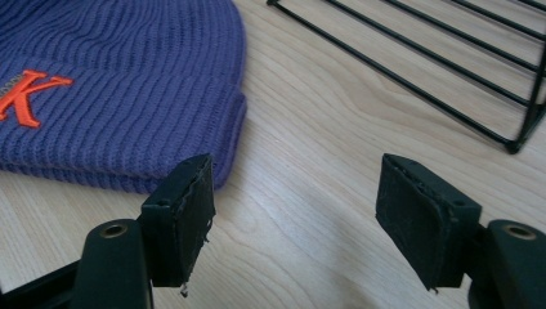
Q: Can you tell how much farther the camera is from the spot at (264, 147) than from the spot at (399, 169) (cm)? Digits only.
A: 7.3
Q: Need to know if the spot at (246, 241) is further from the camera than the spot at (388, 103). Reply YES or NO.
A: NO
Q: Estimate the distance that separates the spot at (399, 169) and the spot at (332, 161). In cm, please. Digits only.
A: 6.7
